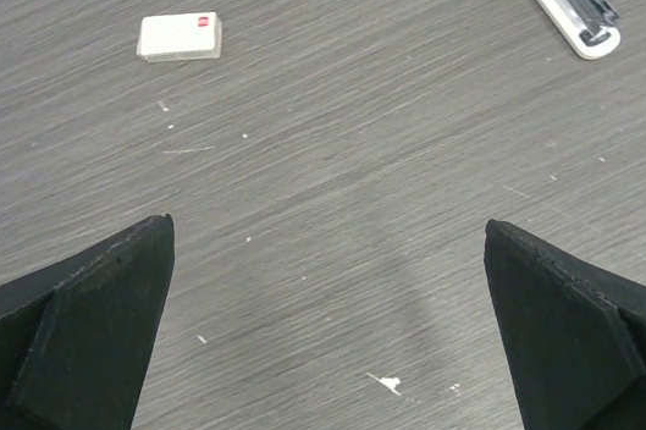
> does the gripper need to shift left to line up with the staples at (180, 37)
Yes
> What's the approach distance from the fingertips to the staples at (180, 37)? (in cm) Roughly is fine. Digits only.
23
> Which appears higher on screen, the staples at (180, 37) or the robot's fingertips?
The staples at (180, 37)
